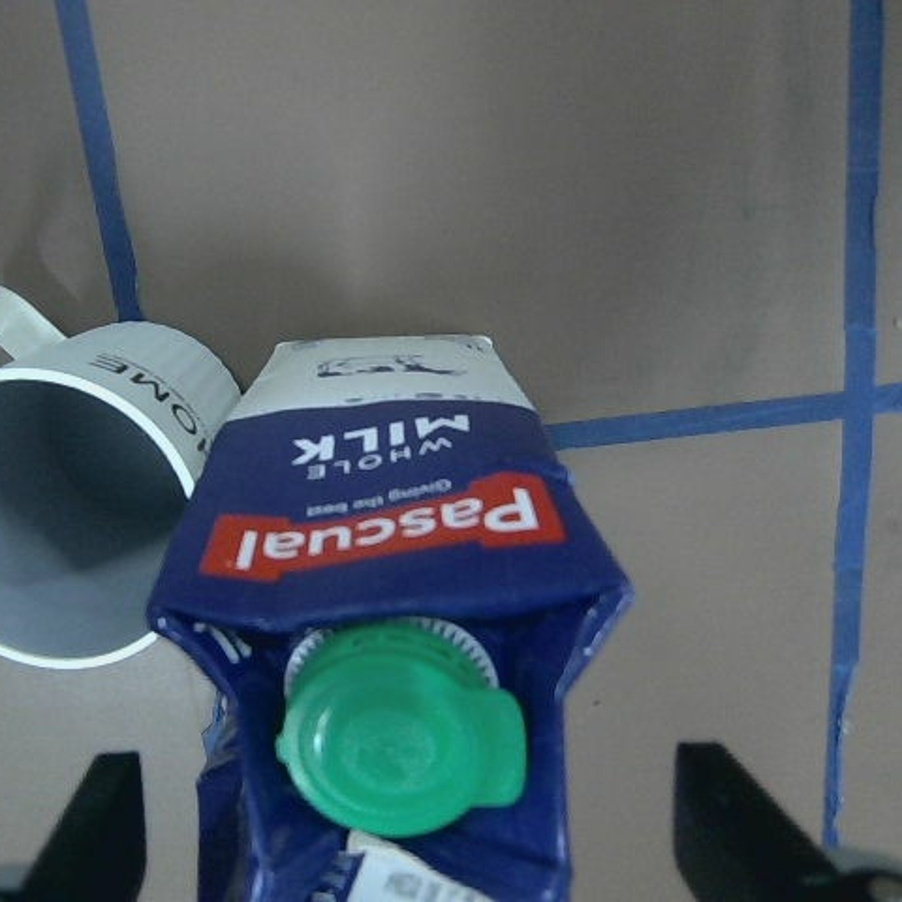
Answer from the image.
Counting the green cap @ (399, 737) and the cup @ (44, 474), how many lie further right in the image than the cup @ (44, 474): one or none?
one
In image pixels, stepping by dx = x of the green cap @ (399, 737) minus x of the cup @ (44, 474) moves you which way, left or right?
right
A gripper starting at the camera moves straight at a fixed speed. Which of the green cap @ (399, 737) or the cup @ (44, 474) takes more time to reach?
the cup
